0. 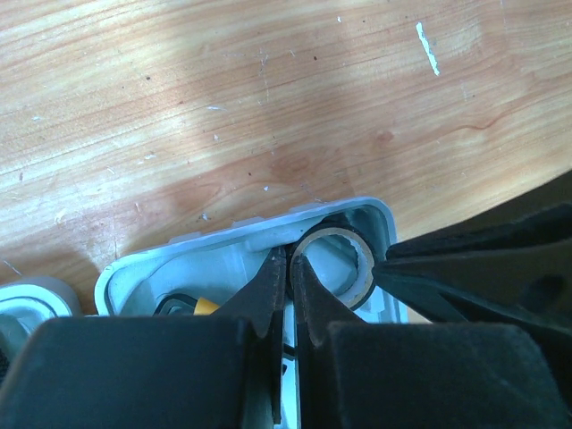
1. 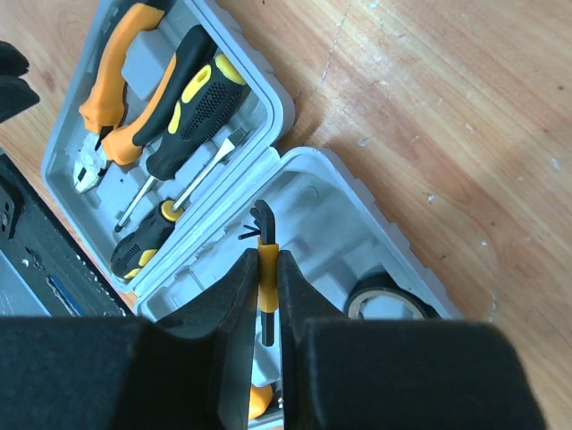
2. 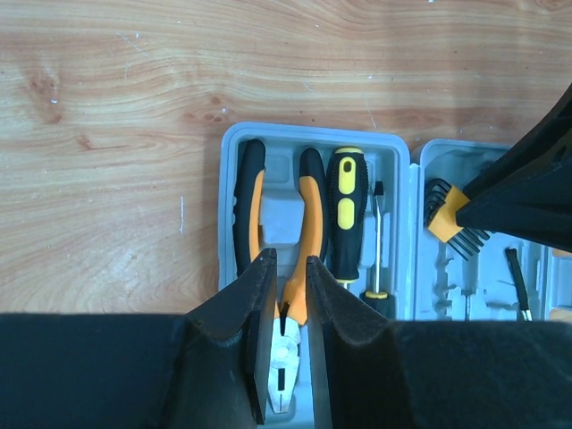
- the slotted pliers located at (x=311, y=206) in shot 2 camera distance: 0.210 metres
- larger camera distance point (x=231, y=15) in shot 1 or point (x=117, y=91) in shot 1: point (x=117, y=91) in shot 1
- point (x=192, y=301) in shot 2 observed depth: 0.214 metres
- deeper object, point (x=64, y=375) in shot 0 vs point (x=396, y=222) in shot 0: point (x=396, y=222) in shot 0
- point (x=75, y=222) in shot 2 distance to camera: 0.194 metres
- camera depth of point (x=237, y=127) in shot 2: 0.200 metres
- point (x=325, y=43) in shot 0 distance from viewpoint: 0.154 metres
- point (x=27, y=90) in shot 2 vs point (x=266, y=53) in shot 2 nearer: point (x=27, y=90) in shot 2
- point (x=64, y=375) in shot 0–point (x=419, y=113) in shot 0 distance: 0.177 metres
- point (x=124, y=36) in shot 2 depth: 0.197 metres
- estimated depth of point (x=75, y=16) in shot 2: 0.190 metres
